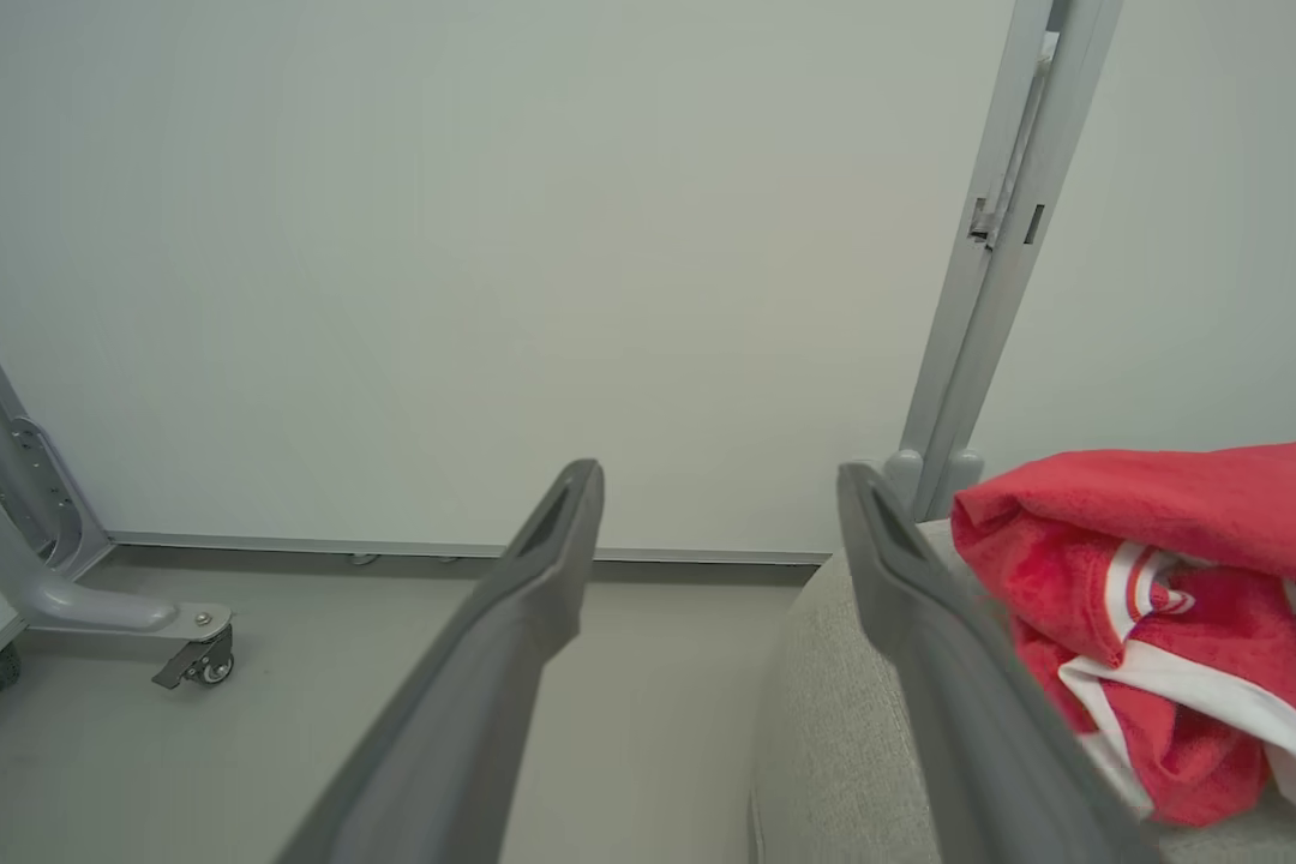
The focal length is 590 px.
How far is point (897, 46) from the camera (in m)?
0.457
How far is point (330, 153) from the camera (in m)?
0.484
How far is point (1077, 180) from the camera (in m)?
0.511
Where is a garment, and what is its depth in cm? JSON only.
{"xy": [1234, 598], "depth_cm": 21.1}
